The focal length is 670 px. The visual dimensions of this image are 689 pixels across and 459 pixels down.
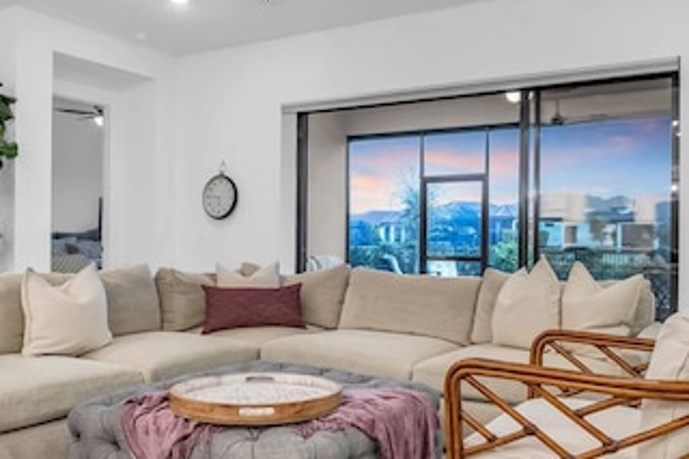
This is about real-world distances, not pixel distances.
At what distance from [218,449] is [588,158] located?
3.91 m

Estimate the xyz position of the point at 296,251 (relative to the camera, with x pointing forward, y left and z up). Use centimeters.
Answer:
(641, 45, -21)

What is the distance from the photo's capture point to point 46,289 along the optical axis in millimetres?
3431

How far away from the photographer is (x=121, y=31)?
20.3 feet

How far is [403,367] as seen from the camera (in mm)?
3432

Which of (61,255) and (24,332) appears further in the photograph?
(61,255)

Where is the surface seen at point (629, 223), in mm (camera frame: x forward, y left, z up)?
(4891, -2122, 47)

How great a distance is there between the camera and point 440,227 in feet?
21.4

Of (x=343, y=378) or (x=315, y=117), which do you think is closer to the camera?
(x=343, y=378)

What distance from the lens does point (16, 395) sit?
2688 millimetres

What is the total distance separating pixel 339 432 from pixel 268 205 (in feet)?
14.1

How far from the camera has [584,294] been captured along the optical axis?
349 cm

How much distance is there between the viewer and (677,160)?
4.56 meters

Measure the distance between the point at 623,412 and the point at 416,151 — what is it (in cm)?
485

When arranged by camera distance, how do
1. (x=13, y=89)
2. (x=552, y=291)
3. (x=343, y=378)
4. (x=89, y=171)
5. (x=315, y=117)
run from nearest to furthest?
(x=343, y=378) < (x=552, y=291) < (x=13, y=89) < (x=315, y=117) < (x=89, y=171)

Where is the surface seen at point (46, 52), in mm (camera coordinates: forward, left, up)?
(5737, 2480, 1474)

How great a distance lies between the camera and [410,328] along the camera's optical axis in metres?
4.11

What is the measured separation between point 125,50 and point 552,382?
19.1 feet

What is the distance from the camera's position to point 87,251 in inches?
294

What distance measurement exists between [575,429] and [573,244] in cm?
335

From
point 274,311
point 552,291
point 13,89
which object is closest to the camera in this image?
point 552,291

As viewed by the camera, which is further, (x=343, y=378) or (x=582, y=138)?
(x=582, y=138)

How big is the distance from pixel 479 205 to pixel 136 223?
3498 millimetres
